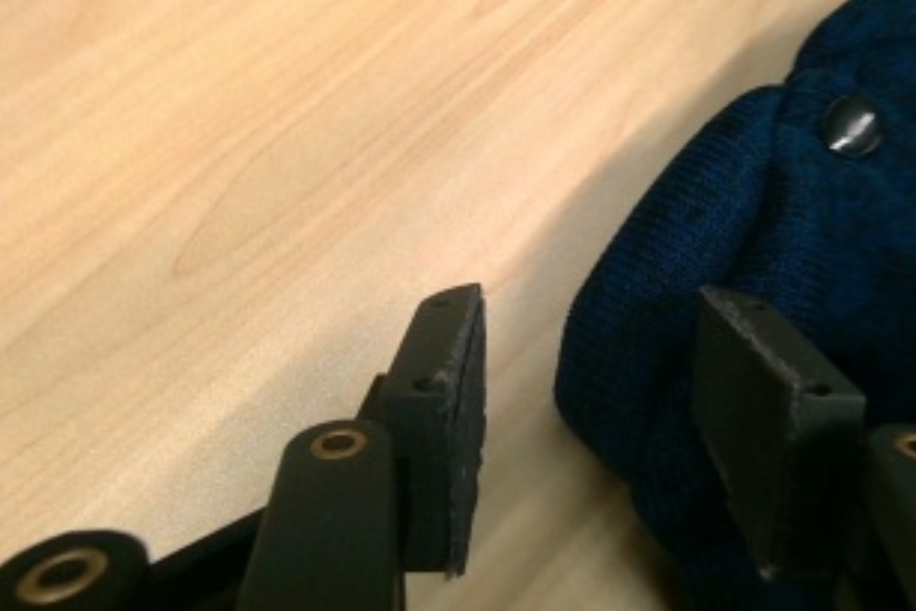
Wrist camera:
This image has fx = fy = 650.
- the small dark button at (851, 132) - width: 1 cm.
